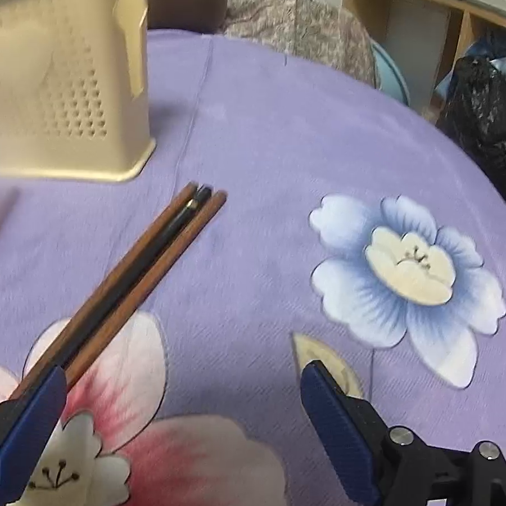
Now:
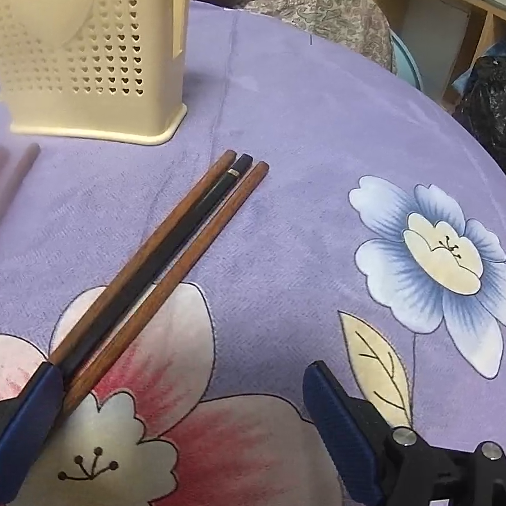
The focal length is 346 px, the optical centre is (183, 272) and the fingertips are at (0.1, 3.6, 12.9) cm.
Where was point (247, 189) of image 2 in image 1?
[203, 220]
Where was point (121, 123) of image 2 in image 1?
[90, 163]
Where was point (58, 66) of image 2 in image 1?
[29, 113]
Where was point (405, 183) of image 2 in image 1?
[371, 198]
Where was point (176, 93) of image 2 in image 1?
[142, 130]
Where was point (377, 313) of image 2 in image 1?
[332, 331]
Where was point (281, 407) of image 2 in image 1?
[226, 426]
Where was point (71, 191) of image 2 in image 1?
[45, 231]
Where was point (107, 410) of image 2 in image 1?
[70, 428]
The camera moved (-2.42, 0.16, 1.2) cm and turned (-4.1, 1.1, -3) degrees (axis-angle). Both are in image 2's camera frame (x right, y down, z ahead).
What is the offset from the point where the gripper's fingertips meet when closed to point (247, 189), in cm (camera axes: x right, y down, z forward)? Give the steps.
Match in image 1: (203, 220)
Lens distortion: small
Without the rotation = (203, 220) rotated by (4.1, -1.1, 3) degrees = (200, 195)
Parallax in x = 200 - 247 = -47 px
Pixels from centre = 200 - 183 = 17 px
Depth = (focal length × move right - pixels from centre × move ahead) / parallax = (346 × (-2.42) - 17 × 1.2) / (-47) = (-837.32 - 20.4) / (-47) = -857.72 / (-47) = 18.2 cm
Right of the camera ≈ 3.5 cm
Down from the camera ≈ -4.5 cm
From the fingertips = (right, down, depth) - fingertips = (3.5, -4.5, 18.2) - (0.1, 3.6, 12.9) = (3.4, -8.1, 5.3) cm
If I closed now, would that point be between the fingertips? no
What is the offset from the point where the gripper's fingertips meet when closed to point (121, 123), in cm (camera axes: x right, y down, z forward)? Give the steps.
Match in image 1: (90, 163)
Lens distortion: significant, but it mostly cancels in the depth
Without the rotation = (90, 163) rotated by (4.1, -1.1, 3) degrees = (87, 129)
Parallax in x = 87 - 121 = -34 px
Pixels from centre = 87 - 183 = -96 px
Depth = (focal length × move right - pixels from centre × move ahead) / parallax = (346 × (-2.42) - (-96) × 1.2) / (-34) = (-837.32 - (-115.2)) / (-34) = -722.12 / (-34) = 21.2 cm
Right of the camera ≈ -4.1 cm
Down from the camera ≈ -9.9 cm
From the fingertips = (right, down, depth) - fingertips = (-4.1, -9.9, 21.2) - (0.1, 3.6, 12.9) = (-4.2, -13.5, 8.3) cm
If I closed now, would that point be between the fingertips? no
